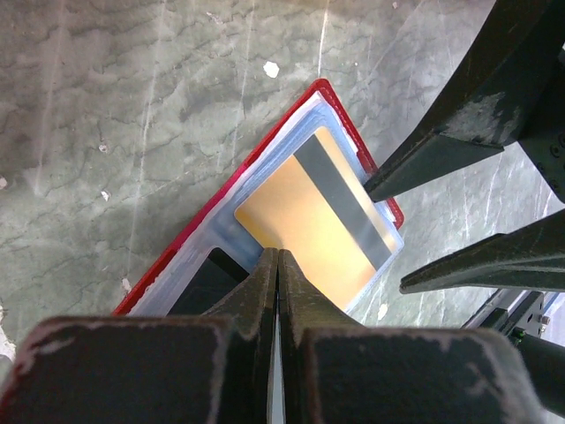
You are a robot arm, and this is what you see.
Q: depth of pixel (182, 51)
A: 12.3cm
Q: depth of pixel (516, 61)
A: 11.6cm
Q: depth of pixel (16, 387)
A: 3.0cm
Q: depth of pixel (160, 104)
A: 12.1cm
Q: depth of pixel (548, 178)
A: 15.5cm
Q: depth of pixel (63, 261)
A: 10.8cm
